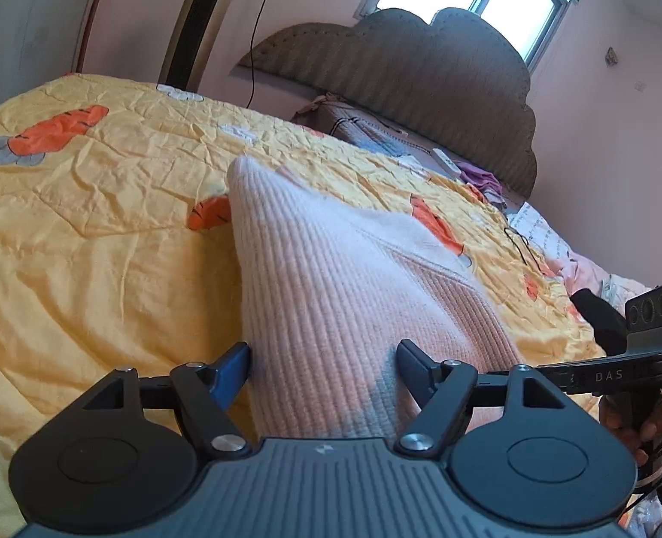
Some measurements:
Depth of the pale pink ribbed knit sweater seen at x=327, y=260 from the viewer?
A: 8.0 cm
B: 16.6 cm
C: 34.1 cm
B
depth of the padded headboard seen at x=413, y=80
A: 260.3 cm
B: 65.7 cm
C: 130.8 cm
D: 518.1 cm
C
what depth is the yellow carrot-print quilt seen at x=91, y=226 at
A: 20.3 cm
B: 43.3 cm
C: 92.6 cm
A
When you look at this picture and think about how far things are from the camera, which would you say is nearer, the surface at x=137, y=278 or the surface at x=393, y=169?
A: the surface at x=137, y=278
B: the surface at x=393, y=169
A
